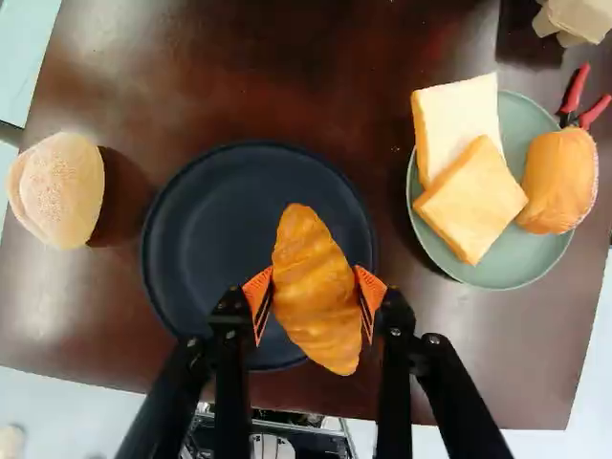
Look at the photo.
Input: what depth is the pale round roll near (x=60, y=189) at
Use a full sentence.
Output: Seen from the camera, the pale round roll near (x=60, y=189) lies at a depth of 19.6 cm.
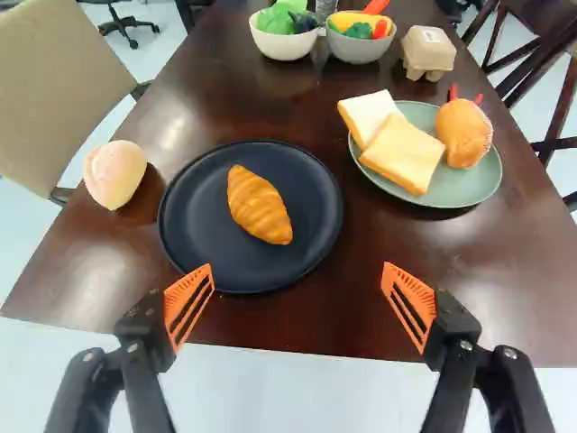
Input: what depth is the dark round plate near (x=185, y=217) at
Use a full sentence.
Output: Seen from the camera, the dark round plate near (x=185, y=217) lies at a depth of 30.2 cm.
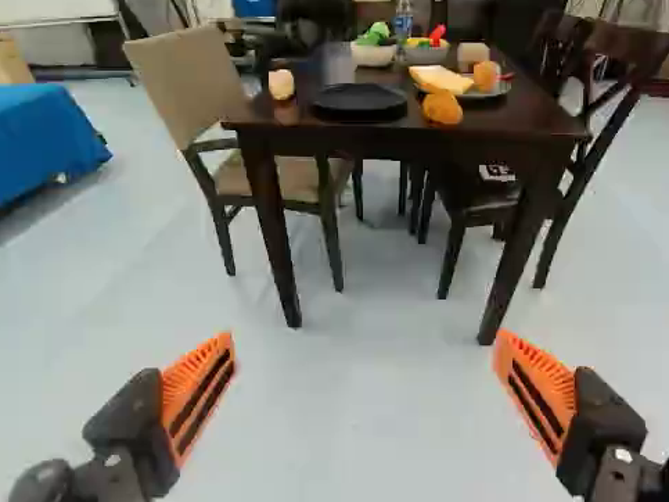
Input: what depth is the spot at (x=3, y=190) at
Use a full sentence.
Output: Seen from the camera, the spot at (x=3, y=190) lies at a depth of 188.7 cm.
